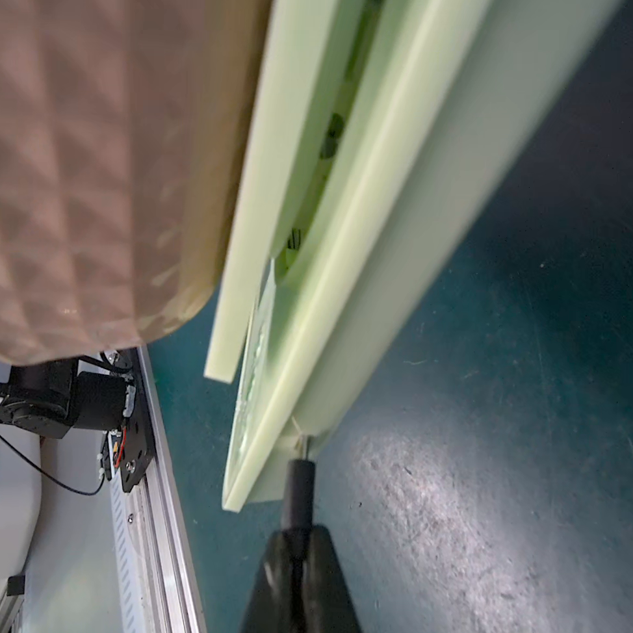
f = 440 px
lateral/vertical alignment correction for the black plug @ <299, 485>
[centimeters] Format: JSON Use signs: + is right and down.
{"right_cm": 0.2, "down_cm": -1.4}
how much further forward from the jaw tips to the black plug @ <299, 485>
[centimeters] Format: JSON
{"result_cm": 0.7}
